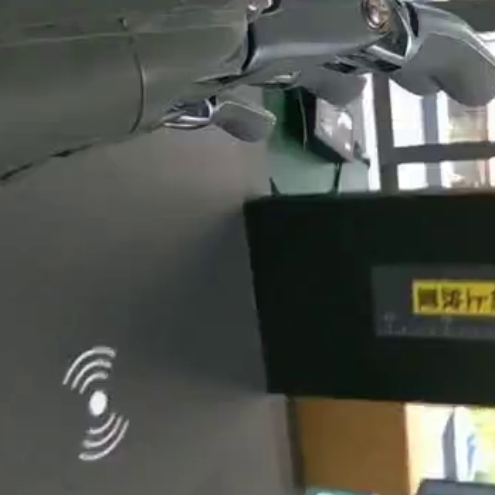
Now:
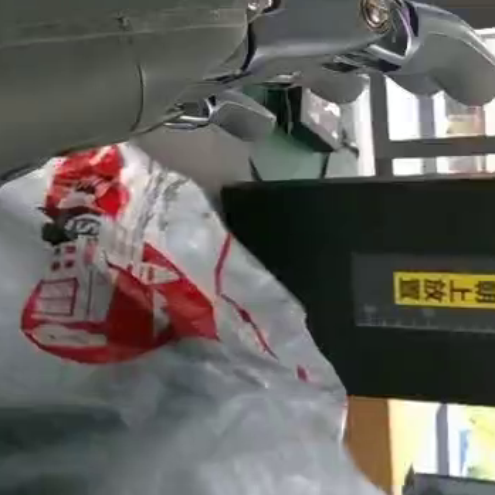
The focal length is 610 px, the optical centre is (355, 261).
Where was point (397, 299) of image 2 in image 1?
[416, 308]
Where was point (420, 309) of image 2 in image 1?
[438, 318]
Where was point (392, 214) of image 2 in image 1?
[408, 227]
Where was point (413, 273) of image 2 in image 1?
[431, 282]
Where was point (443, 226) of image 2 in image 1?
[459, 237]
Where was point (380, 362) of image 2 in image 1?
[402, 369]
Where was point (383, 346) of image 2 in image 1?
[402, 353]
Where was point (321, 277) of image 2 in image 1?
[341, 287]
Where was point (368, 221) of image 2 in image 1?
[386, 233]
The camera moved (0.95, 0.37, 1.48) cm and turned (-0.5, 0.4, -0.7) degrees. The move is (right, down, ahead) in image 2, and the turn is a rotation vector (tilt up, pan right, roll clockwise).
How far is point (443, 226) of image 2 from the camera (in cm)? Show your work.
In image 1: (459, 237)
Lens distortion: small
With the camera's turn undone = (459, 237) rotated by (0.5, -0.4, 0.7) degrees = (455, 233)
Disparity in x = 455 - 443 = 12 px
Pixels from centre = 455 - 355 = 100 px
Depth = (focal length · move right - pixels from centre · move ahead) / disparity = (610 · 0.95 - 100 · 1.48) / 12 = (579.5 - 148) / 12 = 431.5 / 12 = 36.0 cm
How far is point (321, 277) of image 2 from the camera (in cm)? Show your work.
In image 1: (341, 287)
Lens distortion: small
With the camera's turn undone = (341, 287) rotated by (0.5, -0.4, 0.7) degrees = (336, 281)
Disparity in x = 336 - 321 = 15 px
Pixels from centre = 336 - 355 = -19 px
Depth = (focal length · move right - pixels from centre · move ahead) / disparity = (610 · 0.95 - (-19) · 1.48) / 15 = (579.5 - (-28.12)) / 15 = 607.62 / 15 = 40.5 cm
